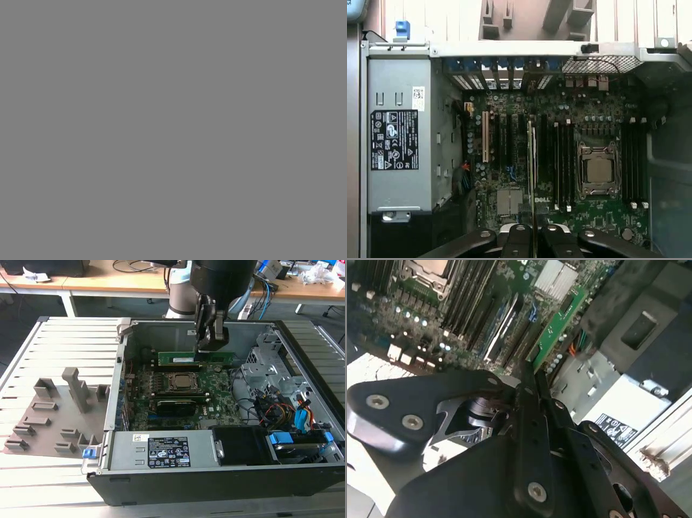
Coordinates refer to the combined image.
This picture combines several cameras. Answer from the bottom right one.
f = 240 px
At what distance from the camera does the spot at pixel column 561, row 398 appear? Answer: approx. 34.0 cm
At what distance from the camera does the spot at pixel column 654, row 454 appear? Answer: approx. 51.3 cm
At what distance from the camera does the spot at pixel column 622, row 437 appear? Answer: approx. 27.4 cm
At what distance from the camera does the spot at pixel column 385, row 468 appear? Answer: approx. 6.7 cm
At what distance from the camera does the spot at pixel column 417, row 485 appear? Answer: approx. 6.0 cm
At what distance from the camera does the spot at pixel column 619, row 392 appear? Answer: approx. 24.5 cm
